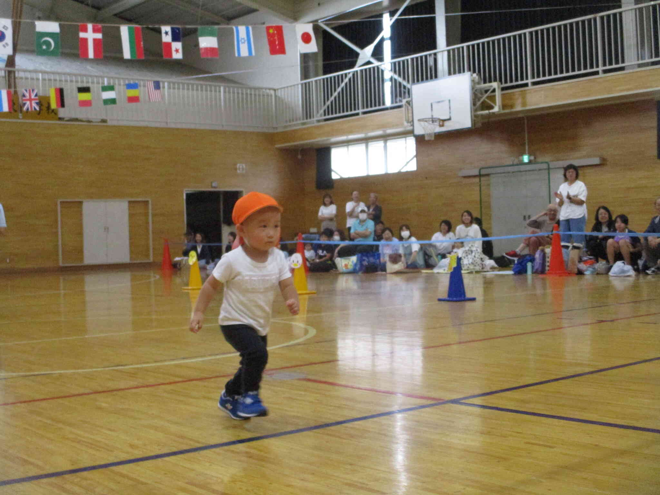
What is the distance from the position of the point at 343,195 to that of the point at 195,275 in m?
9.63

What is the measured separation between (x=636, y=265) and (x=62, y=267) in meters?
13.6

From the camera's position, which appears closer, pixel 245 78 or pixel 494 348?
pixel 494 348

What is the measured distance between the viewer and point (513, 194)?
16.5 m

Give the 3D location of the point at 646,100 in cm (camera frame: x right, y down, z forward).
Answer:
(602, -280, 1415)

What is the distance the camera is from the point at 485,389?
12.1 ft

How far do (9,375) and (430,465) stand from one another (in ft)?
9.80

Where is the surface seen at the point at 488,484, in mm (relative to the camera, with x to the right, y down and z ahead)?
(483, 722, 2268)

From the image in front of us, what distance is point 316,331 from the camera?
6.18 meters

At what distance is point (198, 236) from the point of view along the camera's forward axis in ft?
59.8

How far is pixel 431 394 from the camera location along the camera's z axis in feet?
11.9

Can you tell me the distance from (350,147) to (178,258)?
5795 millimetres

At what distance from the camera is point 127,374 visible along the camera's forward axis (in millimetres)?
4387

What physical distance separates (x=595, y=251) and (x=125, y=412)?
10539 mm

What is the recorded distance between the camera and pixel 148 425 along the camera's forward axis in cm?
315

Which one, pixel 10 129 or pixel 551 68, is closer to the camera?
pixel 551 68

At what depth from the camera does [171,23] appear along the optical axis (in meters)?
24.6

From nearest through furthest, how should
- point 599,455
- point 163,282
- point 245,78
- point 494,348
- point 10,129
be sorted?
1. point 599,455
2. point 494,348
3. point 163,282
4. point 10,129
5. point 245,78

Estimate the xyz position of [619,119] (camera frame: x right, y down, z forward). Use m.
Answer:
(5.71, -2.53, 14.65)

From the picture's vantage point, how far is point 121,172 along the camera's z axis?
19.3 m

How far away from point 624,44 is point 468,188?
15.6 ft

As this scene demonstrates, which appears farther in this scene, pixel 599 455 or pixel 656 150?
pixel 656 150

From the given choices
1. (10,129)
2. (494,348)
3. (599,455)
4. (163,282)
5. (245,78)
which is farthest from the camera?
(245,78)
